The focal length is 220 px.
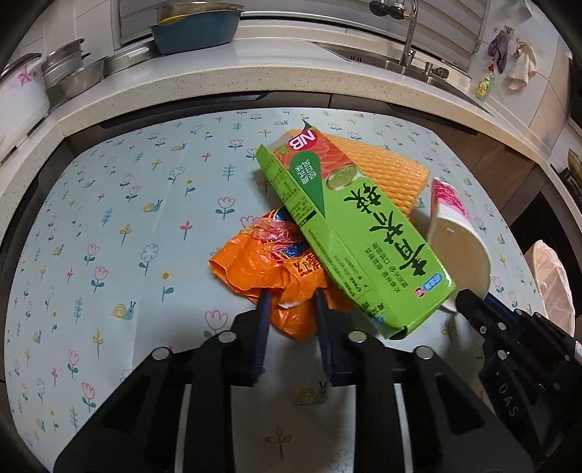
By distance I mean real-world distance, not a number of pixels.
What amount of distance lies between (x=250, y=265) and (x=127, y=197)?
162mm

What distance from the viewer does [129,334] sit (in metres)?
0.111

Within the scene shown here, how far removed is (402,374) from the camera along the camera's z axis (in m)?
0.062

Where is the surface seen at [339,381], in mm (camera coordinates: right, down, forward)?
(17, 50, 64)

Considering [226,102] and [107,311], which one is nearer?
[107,311]

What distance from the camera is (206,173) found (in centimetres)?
20.3

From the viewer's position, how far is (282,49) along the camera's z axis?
365 millimetres

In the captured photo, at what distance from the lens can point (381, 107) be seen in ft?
1.064

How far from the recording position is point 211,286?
0.139 meters

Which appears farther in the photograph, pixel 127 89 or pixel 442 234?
pixel 127 89

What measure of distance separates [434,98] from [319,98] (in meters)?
0.231

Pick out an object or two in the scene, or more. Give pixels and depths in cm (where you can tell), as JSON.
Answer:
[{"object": "green carton", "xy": [349, 233], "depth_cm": 12.3}, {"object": "orange foam net", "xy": [386, 175]}, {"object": "crumpled orange wrapper", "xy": [255, 266], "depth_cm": 13.1}, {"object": "flowered tablecloth", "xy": [109, 226], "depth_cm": 16.0}]

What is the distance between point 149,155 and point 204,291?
0.199 meters

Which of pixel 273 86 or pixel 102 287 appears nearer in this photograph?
pixel 102 287

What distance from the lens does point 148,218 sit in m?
0.168

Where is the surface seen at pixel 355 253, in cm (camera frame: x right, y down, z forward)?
(3.5, 1.0, 11.9)

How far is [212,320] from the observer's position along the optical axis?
12.6 cm

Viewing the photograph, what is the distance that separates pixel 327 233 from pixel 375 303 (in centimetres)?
4.8
